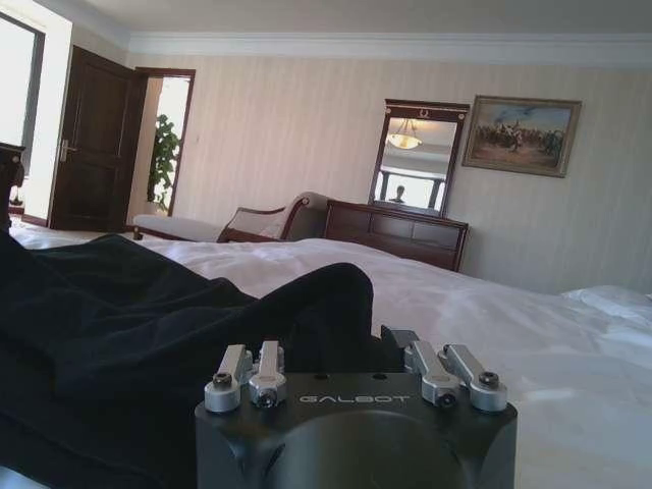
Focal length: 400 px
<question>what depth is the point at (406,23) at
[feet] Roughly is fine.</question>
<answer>11</answer>
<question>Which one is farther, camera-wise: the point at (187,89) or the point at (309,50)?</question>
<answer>point at (187,89)</answer>
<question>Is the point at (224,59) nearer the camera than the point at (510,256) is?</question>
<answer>Nope</answer>
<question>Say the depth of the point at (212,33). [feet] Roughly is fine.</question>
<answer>14</answer>
